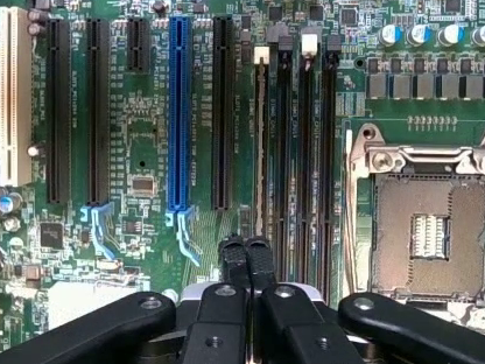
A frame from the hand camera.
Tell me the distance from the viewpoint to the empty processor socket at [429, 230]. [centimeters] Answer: Depth: 20.8 cm.
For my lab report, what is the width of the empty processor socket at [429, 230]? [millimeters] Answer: About 47 mm across.
